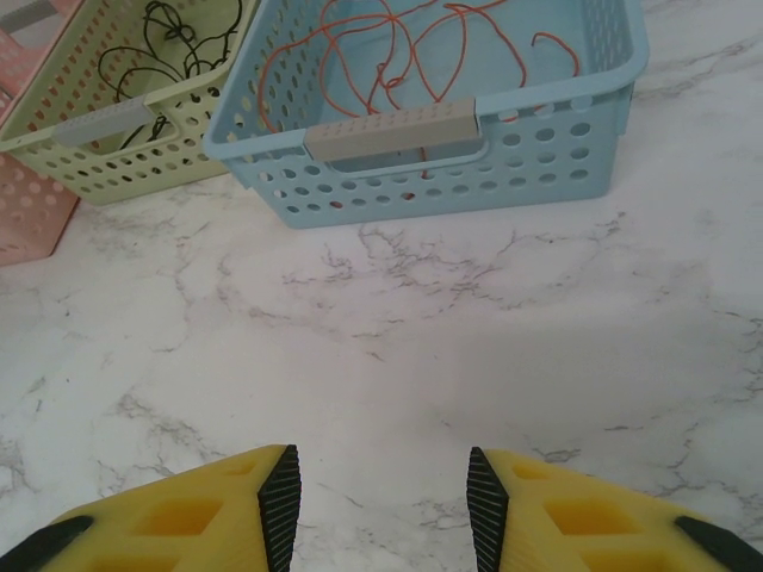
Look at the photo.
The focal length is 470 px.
> To slide the pink basket near [36, 205] toward the centre of the photo, which side of it should I push, right or left?
Left.
> Which border of the image, left or right, is nearer to the green basket near [67, 130]?
Left.
